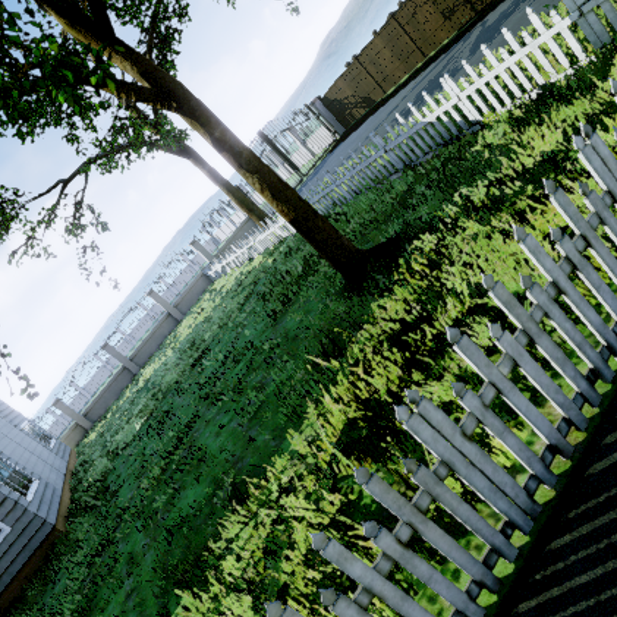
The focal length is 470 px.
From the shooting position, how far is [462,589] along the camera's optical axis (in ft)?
8.69

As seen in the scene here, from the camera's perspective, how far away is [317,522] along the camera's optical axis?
3864mm

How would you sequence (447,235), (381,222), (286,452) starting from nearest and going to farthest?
(286,452) → (447,235) → (381,222)

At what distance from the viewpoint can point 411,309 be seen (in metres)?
4.97

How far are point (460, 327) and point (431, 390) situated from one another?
2.02ft

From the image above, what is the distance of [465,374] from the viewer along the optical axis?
3.77 meters

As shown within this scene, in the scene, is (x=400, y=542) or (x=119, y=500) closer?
(x=400, y=542)

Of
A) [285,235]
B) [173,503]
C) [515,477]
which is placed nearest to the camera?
[515,477]

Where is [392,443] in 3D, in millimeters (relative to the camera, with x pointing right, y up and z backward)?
(678, -1131, -3874)

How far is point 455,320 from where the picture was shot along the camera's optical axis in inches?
184

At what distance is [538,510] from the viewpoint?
270cm

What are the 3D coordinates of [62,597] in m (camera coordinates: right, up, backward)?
(-4.29, -5.03, -7.29)

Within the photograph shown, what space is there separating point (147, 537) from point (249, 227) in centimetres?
2027

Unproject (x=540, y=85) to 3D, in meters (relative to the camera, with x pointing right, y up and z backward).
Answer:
(3.39, 3.25, -7.79)

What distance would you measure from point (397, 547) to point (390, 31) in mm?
23855

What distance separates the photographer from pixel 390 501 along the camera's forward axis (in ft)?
7.49

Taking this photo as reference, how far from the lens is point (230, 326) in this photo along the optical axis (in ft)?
41.2

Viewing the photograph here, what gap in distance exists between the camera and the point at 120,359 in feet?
70.0

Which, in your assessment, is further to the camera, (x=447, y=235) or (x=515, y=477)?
(x=447, y=235)

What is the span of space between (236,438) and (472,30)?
17.3 m

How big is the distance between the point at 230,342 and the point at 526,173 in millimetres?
7177

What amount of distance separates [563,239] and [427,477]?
1621 mm

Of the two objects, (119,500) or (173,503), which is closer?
(173,503)
